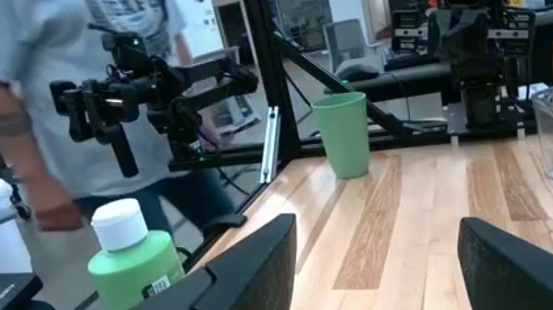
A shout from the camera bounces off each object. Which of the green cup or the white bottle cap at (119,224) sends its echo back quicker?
The white bottle cap
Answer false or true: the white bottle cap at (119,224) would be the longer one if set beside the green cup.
False
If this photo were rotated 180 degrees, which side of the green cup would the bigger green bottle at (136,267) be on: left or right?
Right
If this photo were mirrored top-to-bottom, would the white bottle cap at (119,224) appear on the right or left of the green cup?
Left
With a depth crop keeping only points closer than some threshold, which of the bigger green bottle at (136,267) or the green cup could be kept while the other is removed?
The bigger green bottle
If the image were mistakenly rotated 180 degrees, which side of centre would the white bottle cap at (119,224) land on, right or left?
Right
